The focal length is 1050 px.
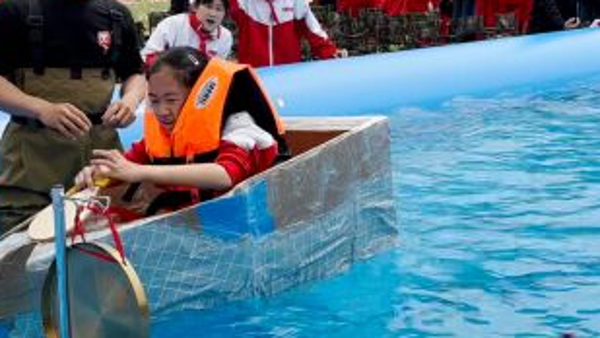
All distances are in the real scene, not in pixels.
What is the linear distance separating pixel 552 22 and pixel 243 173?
6204mm

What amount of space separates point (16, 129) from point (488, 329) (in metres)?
1.83

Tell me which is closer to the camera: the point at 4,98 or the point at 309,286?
the point at 4,98

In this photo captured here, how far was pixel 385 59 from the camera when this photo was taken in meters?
7.87

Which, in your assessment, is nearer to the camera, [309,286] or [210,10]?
[309,286]

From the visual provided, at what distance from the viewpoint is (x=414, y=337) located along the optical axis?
3796mm

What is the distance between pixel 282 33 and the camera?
736 centimetres

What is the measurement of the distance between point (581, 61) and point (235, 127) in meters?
5.67

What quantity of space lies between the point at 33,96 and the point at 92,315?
1.11 metres

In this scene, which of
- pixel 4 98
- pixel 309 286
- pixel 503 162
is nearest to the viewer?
pixel 4 98

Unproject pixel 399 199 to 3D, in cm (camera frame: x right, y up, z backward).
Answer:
(53, -16, -559)

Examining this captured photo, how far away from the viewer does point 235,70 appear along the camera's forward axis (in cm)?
379

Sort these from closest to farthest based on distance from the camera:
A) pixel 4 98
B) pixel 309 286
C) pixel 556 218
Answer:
1. pixel 4 98
2. pixel 309 286
3. pixel 556 218

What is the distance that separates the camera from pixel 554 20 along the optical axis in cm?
926

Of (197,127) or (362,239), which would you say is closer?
(197,127)

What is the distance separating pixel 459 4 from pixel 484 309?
8.87 meters

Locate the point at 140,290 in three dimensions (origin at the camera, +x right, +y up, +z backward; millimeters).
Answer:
(-386, -294, -2545)

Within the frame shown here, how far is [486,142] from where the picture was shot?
22.4 ft

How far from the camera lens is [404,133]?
7077mm

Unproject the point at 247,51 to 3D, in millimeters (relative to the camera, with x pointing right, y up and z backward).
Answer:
(-377, 845, -7511)

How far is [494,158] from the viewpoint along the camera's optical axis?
21.1ft

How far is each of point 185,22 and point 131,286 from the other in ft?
11.3

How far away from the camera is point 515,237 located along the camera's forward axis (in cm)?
489
